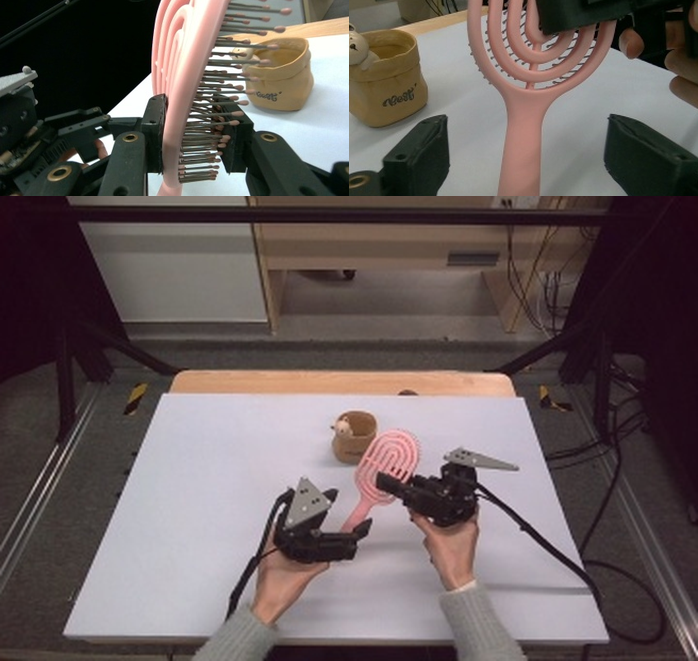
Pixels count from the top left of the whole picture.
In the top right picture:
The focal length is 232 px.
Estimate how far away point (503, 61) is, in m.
0.11
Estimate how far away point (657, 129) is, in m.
0.28
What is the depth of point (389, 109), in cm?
23.7
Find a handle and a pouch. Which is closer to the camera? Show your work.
Handle: pixel (521, 127), depth ≈ 12.4 cm
Pouch: pixel (386, 79), depth ≈ 21.8 cm
Depths: 12.4 < 21.8
Closer: handle
